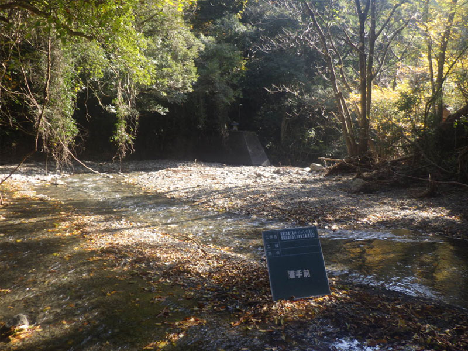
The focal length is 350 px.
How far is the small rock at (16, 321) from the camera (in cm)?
319.2
